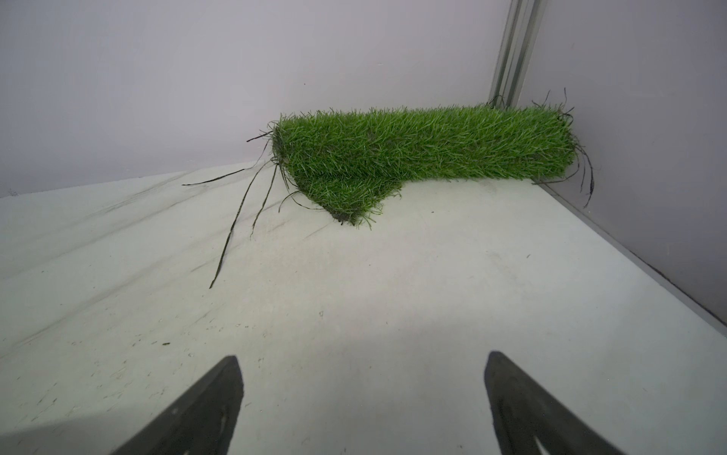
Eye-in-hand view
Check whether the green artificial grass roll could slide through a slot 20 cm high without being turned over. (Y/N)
Y.
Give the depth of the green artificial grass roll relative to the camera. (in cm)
~28 cm.
